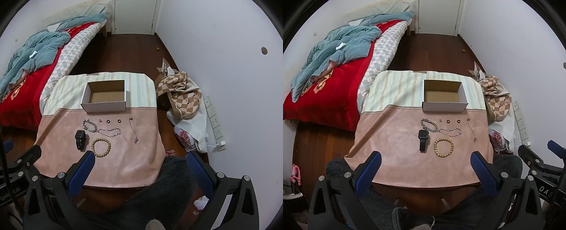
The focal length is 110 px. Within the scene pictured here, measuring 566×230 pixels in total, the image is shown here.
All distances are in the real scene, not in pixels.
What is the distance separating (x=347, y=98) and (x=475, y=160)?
0.579 meters

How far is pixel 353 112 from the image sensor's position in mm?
480

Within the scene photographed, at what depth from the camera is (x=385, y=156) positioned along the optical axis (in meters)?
0.371

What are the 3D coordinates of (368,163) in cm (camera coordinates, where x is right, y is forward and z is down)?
(-5.3, 8.5, 4.0)

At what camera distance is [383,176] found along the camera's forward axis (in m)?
0.338

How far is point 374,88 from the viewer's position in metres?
0.500

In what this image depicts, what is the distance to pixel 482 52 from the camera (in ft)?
3.796

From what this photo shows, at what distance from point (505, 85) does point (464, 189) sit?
3.474 ft

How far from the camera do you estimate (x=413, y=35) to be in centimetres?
175.4

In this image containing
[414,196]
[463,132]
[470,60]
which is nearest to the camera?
[463,132]

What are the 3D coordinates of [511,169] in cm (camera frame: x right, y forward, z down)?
(32.7, 27.9, 18.7)

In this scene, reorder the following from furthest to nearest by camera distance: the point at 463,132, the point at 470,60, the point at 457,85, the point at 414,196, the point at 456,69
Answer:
the point at 470,60 > the point at 456,69 > the point at 414,196 > the point at 457,85 > the point at 463,132

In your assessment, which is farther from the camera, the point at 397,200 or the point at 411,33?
the point at 411,33

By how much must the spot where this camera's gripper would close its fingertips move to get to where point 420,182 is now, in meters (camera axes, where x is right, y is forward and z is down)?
(-0.015, 0.208, 0.187)

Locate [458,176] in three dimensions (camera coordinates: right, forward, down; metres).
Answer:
(0.126, 0.351, 0.208)

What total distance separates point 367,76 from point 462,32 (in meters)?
2.198

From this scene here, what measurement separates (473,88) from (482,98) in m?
0.073

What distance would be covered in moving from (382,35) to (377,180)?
3.879ft

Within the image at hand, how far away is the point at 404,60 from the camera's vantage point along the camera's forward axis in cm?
131.8

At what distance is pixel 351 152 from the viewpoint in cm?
35.2

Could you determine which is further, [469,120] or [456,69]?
[456,69]

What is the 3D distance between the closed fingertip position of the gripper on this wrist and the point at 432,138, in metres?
0.285

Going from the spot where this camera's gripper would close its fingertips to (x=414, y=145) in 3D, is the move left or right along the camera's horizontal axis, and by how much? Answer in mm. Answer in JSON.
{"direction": "left", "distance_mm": 41}

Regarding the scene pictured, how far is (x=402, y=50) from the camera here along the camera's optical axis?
1.441m

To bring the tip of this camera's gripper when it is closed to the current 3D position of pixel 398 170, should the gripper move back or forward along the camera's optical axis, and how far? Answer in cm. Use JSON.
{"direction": "forward", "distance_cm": 22.3}

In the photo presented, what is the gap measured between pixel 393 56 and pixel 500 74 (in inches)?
42.85

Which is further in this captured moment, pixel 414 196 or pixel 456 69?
pixel 456 69
